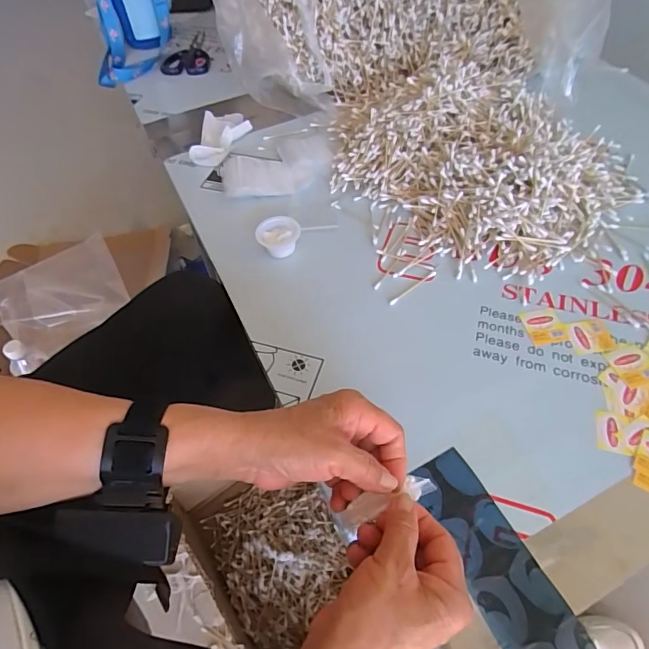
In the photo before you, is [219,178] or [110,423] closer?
[110,423]

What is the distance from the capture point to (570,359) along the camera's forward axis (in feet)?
1.50

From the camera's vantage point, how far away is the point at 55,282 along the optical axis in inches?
38.92

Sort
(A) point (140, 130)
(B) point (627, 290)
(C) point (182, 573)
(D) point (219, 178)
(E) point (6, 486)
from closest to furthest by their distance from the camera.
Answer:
(E) point (6, 486) → (B) point (627, 290) → (D) point (219, 178) → (C) point (182, 573) → (A) point (140, 130)

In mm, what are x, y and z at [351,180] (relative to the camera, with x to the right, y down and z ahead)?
(37, -198, 616)

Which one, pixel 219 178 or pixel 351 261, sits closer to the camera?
pixel 351 261

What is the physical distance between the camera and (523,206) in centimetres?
52.5

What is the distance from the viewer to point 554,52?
2.186ft

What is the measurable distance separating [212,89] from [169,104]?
8.2 centimetres

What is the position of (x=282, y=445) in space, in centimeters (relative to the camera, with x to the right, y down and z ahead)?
(-2.6, 7.5, 27.9)

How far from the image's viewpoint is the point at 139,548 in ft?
0.88

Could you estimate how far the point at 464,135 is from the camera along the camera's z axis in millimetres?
597

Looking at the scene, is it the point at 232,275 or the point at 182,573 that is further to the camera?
the point at 182,573

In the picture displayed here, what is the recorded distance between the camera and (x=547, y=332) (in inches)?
18.73

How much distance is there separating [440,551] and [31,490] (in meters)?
0.25

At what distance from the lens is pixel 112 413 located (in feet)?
0.90

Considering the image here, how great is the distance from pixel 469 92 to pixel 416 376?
41.5 centimetres

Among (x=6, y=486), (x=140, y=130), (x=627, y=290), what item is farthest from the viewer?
(x=140, y=130)

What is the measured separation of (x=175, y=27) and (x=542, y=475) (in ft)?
3.63

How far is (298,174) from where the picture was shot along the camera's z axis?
2.047 feet

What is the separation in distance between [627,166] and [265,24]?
0.57m

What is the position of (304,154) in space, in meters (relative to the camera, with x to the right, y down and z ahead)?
(-0.030, -0.245, 0.645)

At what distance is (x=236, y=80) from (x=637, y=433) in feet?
2.42
